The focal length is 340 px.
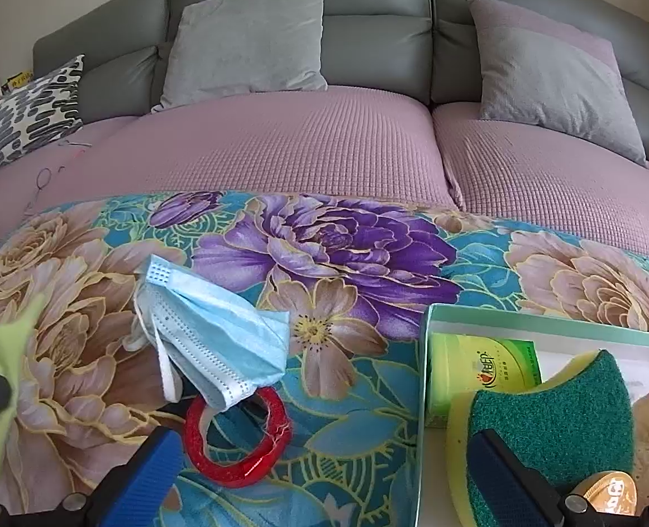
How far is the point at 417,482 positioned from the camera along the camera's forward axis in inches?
4.46

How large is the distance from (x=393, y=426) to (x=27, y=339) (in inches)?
11.47

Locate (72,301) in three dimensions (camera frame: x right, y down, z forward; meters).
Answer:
(-0.214, 0.022, 0.235)

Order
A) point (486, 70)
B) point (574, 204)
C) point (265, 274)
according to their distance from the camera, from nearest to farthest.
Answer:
point (265, 274), point (574, 204), point (486, 70)

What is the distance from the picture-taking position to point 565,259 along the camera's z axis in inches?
9.95

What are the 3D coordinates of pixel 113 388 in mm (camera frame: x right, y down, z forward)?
(-133, 72, 175)

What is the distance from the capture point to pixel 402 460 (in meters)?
0.144

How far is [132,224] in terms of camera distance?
1.022 feet

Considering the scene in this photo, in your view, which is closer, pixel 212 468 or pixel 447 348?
pixel 212 468

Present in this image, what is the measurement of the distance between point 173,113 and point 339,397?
2.283 feet

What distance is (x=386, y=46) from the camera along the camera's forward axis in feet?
2.343

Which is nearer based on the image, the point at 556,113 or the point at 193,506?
the point at 193,506

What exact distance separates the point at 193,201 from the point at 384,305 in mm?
232

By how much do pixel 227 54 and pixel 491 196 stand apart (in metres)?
0.626

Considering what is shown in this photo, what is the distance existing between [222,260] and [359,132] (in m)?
0.306

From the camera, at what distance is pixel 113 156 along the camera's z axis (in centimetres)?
50.4

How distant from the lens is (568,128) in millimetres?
523

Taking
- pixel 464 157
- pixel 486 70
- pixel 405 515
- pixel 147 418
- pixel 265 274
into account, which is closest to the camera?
pixel 405 515

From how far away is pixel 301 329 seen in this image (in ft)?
0.682

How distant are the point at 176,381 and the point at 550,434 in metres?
0.181

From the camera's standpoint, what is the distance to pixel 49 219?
36.0 centimetres

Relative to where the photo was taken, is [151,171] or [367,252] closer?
[367,252]

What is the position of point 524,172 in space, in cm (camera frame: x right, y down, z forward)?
(26.3, -13.4, 39.4)
